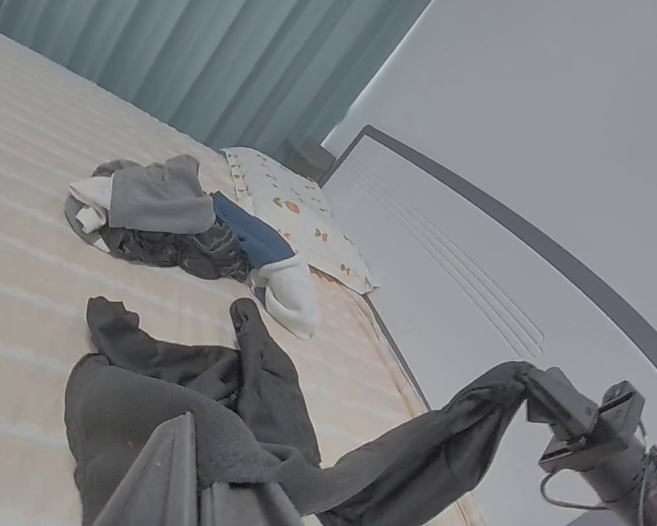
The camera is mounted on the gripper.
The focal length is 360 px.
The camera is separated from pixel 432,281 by ninety-five centimetres.
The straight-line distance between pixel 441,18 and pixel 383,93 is forty-five centimetres.
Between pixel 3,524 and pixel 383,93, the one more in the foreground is pixel 3,524.
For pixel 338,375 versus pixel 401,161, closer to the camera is pixel 338,375.
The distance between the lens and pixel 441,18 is one hundred forty-six centimetres.
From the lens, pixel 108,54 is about one hundred twenty-two centimetres away.
